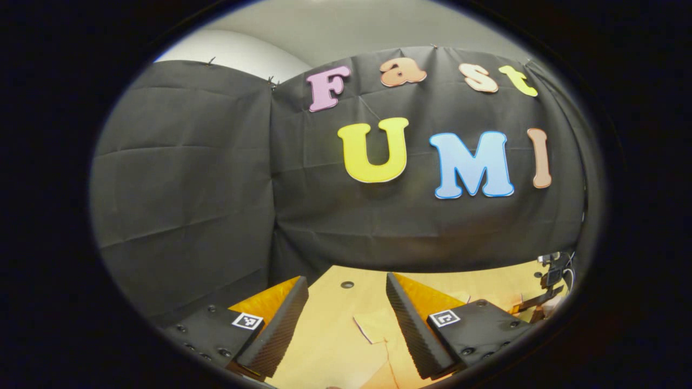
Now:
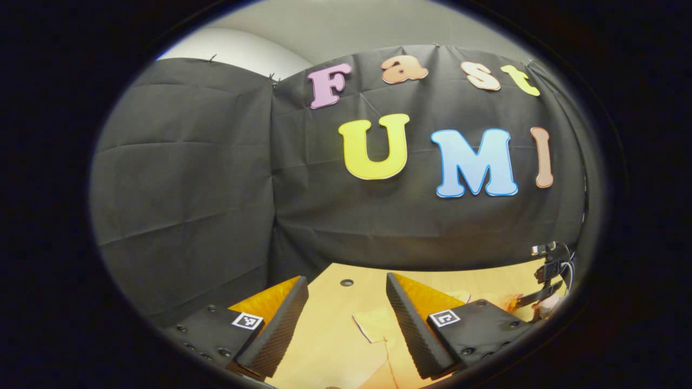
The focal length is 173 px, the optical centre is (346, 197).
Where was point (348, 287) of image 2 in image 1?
[348, 289]
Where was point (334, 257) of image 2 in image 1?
[335, 259]
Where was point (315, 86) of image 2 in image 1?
[314, 89]
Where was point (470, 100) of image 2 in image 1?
[467, 103]
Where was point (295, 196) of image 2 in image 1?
[296, 199]
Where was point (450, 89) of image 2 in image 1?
[448, 92]
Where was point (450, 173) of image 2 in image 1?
[448, 175]
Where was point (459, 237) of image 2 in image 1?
[458, 239]
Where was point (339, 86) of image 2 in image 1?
[338, 89]
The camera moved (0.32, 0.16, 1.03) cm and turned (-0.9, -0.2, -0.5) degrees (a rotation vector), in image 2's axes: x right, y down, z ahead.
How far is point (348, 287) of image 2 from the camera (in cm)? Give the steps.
Match in image 1: (348, 289)
Lens distortion: too large to triangulate
Depth ≈ 64.0 cm
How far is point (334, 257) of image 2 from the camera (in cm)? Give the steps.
Match in image 1: (335, 259)
Lens distortion: too large to triangulate
Depth ≈ 90.3 cm
